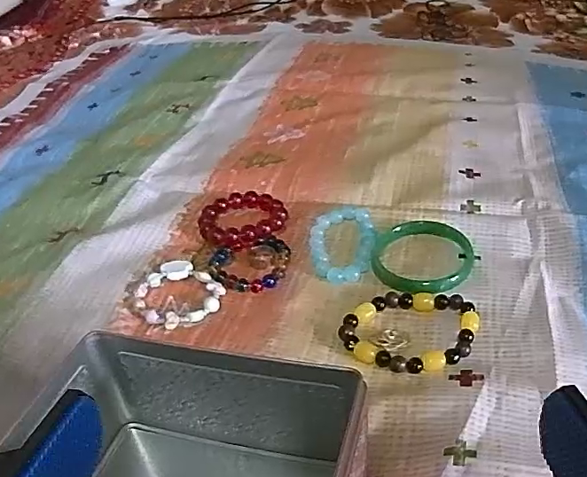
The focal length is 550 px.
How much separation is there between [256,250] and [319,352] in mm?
115

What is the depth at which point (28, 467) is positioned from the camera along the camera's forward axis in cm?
8.1

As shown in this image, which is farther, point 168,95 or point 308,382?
point 168,95

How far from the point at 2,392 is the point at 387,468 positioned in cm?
23.8

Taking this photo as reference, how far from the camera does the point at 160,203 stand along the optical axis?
18.44 inches

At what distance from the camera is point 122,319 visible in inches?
14.02

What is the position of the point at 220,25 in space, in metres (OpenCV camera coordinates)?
(-0.131, -0.372, 0.898)

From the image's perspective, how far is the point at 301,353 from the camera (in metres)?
0.322

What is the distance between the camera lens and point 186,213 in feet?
1.488

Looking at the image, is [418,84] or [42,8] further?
[42,8]

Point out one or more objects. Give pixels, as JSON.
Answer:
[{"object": "green bangle", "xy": [423, 256]}]

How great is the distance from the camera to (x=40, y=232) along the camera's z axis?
0.442 meters

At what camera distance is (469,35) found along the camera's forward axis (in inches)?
31.10

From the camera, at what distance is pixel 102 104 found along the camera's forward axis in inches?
26.39

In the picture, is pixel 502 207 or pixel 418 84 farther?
pixel 418 84

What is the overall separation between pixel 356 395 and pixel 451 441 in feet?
0.254

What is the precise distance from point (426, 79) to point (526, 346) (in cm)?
43.3

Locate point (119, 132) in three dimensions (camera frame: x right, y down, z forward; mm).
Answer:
(-199, -120, 592)
